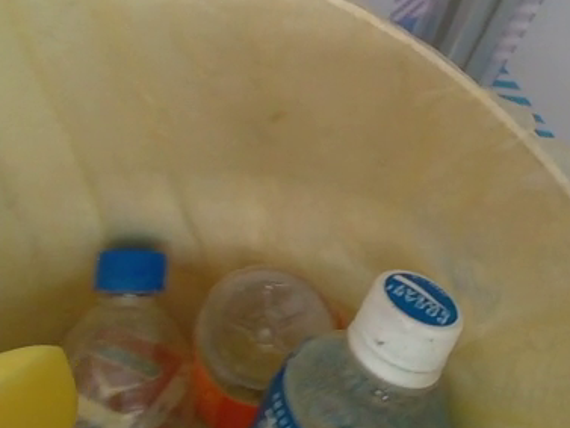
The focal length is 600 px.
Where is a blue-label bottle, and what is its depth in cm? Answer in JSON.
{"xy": [366, 419], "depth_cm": 17.6}
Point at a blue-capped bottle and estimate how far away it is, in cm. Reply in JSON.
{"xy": [124, 344], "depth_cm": 25.2}
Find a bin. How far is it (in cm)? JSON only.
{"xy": [262, 117], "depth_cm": 19.6}
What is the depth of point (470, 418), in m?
0.19
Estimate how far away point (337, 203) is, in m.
0.21
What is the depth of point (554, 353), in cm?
15.1
